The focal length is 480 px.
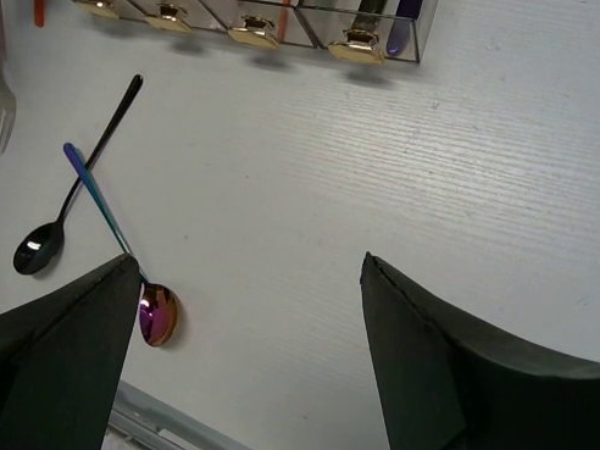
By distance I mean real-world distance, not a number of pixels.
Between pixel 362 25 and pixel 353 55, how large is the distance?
0.080ft

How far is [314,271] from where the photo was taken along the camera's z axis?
36.1 cm

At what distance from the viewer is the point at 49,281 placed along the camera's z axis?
434mm

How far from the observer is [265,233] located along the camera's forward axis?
375 millimetres

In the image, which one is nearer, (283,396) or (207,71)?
(283,396)

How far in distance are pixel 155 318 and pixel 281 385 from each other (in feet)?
0.362

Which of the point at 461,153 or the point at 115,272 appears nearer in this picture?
the point at 115,272

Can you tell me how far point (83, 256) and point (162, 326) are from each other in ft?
0.377

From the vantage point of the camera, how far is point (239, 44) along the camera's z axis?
1.301 ft

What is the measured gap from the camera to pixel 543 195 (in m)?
0.320

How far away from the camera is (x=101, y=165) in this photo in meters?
0.427

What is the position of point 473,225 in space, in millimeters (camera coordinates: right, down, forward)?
(117, 0, 331)

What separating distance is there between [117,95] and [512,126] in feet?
1.089

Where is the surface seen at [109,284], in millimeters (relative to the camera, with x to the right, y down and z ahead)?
(-48, 15, 117)

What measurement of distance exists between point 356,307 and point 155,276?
17.2 centimetres

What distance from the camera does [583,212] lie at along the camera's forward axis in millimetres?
313

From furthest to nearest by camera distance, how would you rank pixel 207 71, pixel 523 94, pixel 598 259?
pixel 207 71
pixel 523 94
pixel 598 259

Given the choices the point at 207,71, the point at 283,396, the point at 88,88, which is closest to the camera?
the point at 283,396

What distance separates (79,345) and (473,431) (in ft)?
0.255

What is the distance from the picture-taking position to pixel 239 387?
37.0cm

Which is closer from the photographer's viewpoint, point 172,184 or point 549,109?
point 549,109

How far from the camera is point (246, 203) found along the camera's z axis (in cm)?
38.2

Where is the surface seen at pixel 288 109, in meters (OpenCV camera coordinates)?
(-0.009, -0.092, 0.378)
